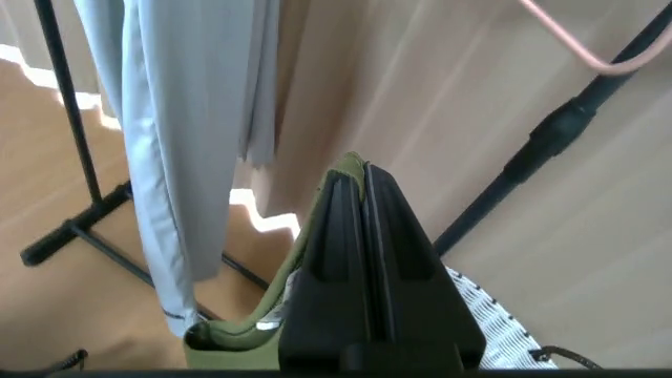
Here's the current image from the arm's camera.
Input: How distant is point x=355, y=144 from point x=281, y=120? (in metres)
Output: 0.171 m.
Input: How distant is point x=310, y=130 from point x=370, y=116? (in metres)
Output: 0.147 m.
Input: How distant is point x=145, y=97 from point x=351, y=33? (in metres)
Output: 0.338 m.
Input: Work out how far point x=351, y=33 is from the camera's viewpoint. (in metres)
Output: 0.564 m.
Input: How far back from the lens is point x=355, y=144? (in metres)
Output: 0.709 m.
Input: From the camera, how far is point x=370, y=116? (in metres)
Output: 0.651 m.
